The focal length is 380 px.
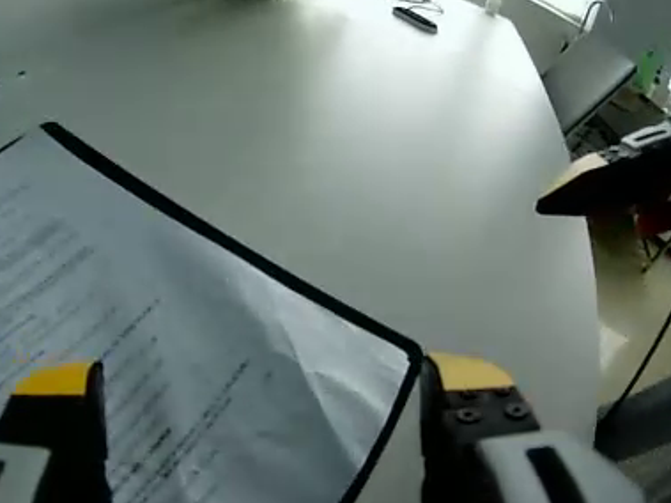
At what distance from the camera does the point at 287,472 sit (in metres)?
0.13

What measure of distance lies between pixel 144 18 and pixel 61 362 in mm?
496

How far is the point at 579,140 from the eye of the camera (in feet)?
2.19

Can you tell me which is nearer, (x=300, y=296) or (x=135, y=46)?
(x=300, y=296)

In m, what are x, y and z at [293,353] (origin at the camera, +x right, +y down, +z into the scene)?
(-0.017, 0.044, 0.158)

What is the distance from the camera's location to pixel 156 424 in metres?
0.13

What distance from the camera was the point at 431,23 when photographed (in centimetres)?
65.7

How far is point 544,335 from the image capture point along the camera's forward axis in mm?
223

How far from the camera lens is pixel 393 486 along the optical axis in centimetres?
14.5

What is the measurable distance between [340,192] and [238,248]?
0.292ft

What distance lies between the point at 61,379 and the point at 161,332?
0.07 m

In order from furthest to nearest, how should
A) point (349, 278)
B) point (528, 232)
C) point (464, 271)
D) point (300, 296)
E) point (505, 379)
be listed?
point (528, 232) → point (464, 271) → point (349, 278) → point (300, 296) → point (505, 379)

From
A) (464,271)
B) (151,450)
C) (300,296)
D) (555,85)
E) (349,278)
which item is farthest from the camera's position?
(555,85)

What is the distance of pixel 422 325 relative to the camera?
205 millimetres

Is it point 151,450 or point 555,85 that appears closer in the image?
point 151,450

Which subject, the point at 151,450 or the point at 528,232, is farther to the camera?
the point at 528,232

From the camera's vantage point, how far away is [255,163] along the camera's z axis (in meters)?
0.26

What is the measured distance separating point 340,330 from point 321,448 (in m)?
0.06

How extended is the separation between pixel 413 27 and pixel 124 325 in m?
0.73

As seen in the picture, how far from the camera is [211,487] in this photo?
0.12 m

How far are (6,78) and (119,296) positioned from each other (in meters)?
0.33

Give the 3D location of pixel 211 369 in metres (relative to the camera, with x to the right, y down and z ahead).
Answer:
(-0.050, 0.051, 0.147)

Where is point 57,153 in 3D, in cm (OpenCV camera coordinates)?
(-19.4, -6.4, 20.2)
